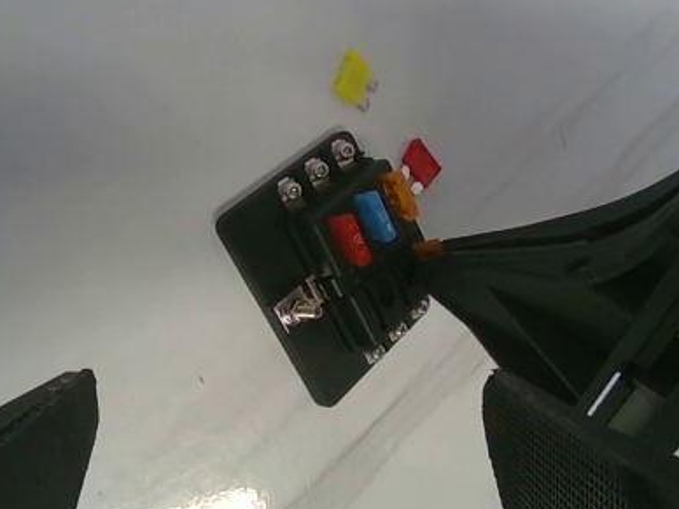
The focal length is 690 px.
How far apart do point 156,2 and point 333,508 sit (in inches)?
7.72

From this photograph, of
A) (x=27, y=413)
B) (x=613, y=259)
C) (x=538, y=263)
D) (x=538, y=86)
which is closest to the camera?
(x=27, y=413)

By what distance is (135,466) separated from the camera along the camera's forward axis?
21.5cm

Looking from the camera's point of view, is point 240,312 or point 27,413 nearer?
point 27,413

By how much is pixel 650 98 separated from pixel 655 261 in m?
0.285

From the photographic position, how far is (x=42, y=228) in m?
0.198

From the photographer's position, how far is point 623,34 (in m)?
0.413

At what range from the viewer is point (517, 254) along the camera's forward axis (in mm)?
236

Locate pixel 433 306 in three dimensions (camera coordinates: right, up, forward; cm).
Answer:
(4.1, -2.3, 30.5)

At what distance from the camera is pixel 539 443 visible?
119mm

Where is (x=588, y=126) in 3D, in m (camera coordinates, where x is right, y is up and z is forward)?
(0.135, 0.069, 0.388)

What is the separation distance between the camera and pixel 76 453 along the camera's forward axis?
0.123 m

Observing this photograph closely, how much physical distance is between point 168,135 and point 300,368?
0.096 metres

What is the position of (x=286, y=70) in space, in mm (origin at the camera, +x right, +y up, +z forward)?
(-20, 67, 256)

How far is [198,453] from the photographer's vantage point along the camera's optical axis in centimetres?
22.9

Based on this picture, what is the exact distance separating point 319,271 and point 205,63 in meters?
0.082

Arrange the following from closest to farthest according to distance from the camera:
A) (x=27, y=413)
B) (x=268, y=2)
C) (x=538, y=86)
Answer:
(x=27, y=413) → (x=268, y=2) → (x=538, y=86)

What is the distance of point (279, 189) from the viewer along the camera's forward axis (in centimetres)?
24.8

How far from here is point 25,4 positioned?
0.197 metres

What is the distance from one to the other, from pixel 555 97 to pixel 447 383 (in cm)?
16.3

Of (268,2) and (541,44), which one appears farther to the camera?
(541,44)

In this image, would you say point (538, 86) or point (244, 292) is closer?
point (244, 292)

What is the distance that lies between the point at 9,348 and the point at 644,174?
372mm
